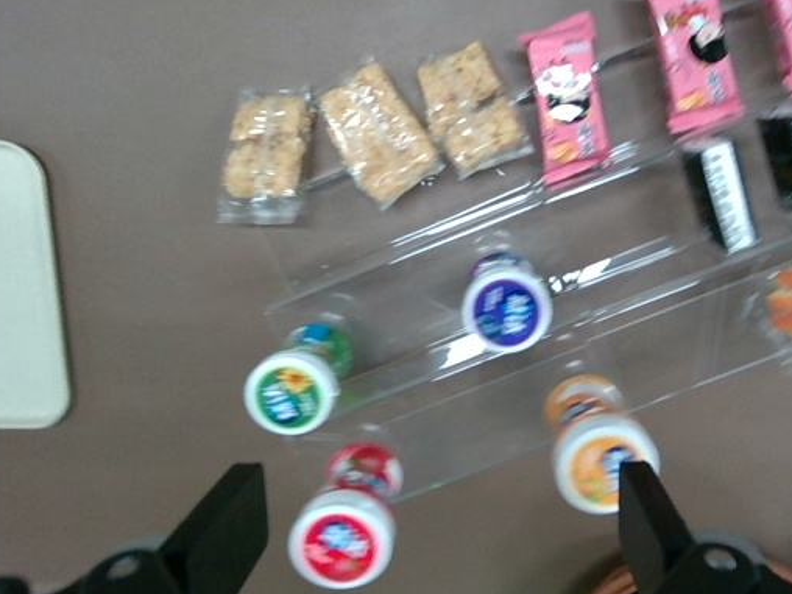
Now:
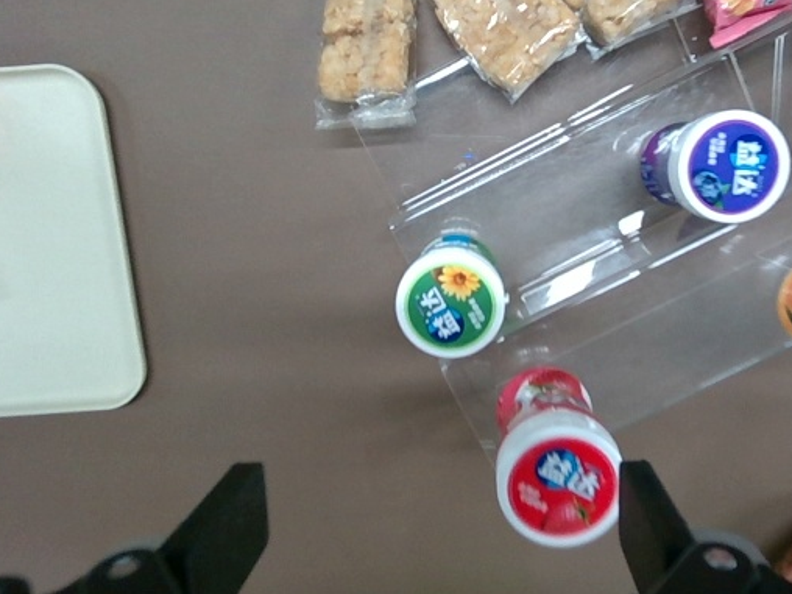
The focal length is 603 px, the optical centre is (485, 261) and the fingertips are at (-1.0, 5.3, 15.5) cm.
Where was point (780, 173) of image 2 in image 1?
[542, 319]
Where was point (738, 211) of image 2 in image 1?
[509, 344]
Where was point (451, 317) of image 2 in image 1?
[287, 405]
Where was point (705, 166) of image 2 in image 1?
[485, 311]
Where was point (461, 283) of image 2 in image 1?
[296, 381]
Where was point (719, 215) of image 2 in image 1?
[496, 347]
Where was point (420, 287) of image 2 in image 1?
[264, 382]
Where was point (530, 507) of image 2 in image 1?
[316, 560]
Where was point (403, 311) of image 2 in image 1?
[251, 397]
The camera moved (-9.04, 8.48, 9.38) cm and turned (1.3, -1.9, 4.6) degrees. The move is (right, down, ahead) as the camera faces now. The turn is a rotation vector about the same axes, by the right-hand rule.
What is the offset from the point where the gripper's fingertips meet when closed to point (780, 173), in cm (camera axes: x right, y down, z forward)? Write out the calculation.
Same point in image 1: (542, 319)
Lens distortion: small
Corrected for the turn = (542, 319) rotated by (-1.3, 1.9, -4.6) degrees = (567, 327)
Parallax in x = 567 − 780 = -213 px
Pixels from centre = 567 − 485 = 82 px
Depth = (focal length × move right − pixels from centre × move ahead) ÷ parallax = (603 × (-9.04) − 82 × 9.38) ÷ (-213) = (-5451.12 − 769.16) ÷ (-213) = -6220.28 ÷ (-213) = 29.2 cm
Right of the camera = (x − centre x) × depth ÷ focal length = (780 − 485) × 29.2 ÷ 603 = 14.3 cm
Down from the camera = (y − centre y) × depth ÷ focal length = (173 − 261) × 29.2 ÷ 603 = -4.3 cm
From the fingertips = (right, down, depth) − fingertips = (14.3, -4.3, 29.2) − (-1.0, 5.3, 15.5) = (15.3, -9.6, 13.7) cm
Between the fingers? no
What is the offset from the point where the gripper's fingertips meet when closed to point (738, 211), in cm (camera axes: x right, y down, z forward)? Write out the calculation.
Same point in image 1: (509, 344)
Lens distortion: small
Corrected for the turn = (509, 344) rotated by (-1.3, 1.9, -4.6) degrees = (536, 355)
Parallax in x = 536 − 738 = -202 px
Pixels from centre = 536 − 485 = 51 px
Depth = (focal length × move right − pixels from centre × move ahead) ÷ parallax = (603 × (-9.04) − 51 × 9.38) ÷ (-202) = (-5451.12 − 478.38) ÷ (-202) = -5929.5 ÷ (-202) = 29.4 cm
Right of the camera = (x − centre x) × depth ÷ focal length = (738 − 485) × 29.4 ÷ 603 = 12.3 cm
Down from the camera = (y − centre y) × depth ÷ focal length = (211 − 261) × 29.4 ÷ 603 = -2.4 cm
From the fingertips = (right, down, depth) − fingertips = (12.3, -2.4, 29.4) − (-1.0, 5.3, 15.5) = (13.3, -7.7, 13.9) cm
Between the fingers? no
